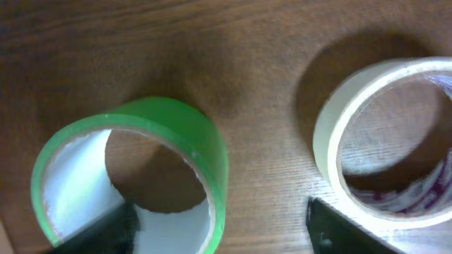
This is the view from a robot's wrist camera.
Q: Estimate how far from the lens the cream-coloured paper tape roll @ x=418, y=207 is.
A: 0.131 meters
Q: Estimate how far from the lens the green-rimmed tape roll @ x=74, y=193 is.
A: 0.120 meters
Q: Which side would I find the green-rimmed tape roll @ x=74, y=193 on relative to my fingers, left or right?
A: left
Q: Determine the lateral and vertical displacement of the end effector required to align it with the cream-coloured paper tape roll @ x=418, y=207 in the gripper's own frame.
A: right: 0.113 meters, down: 0.027 meters
